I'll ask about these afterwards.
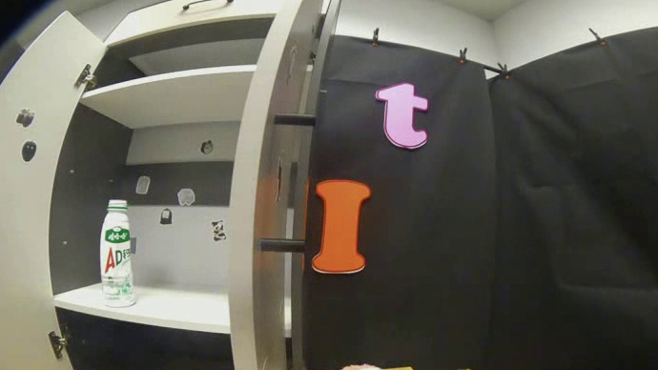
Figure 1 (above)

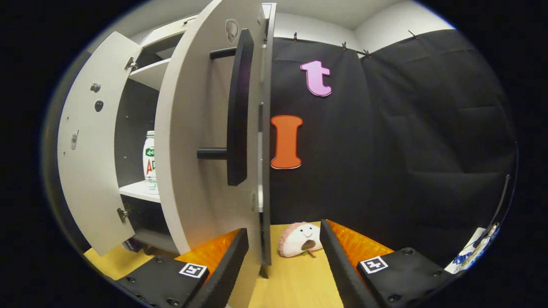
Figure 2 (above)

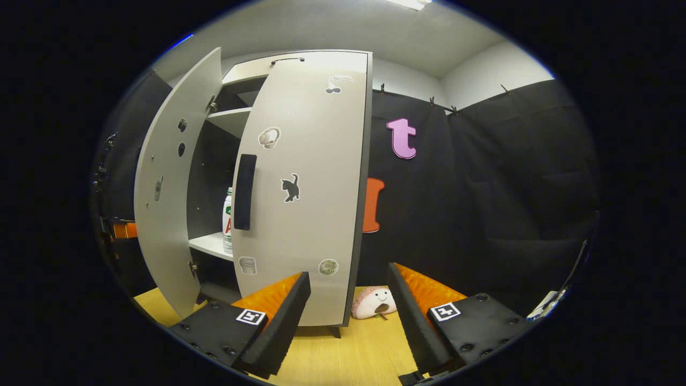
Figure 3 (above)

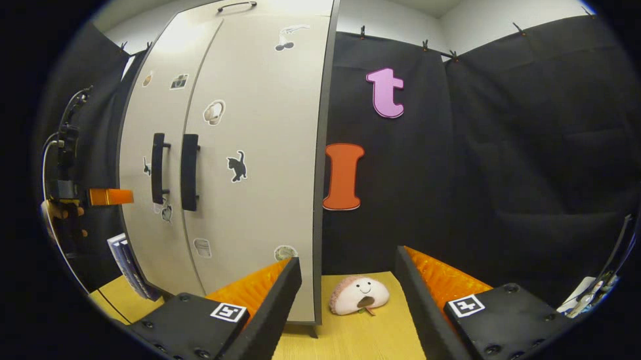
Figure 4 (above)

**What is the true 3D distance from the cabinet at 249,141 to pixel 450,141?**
0.935 meters.

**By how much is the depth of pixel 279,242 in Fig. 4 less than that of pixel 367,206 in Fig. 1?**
0.548 meters.

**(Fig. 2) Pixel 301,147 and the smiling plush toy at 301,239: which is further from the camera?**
Pixel 301,147.

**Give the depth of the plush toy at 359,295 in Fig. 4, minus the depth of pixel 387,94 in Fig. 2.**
-0.135 meters.

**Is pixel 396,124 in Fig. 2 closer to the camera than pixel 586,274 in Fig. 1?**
No.

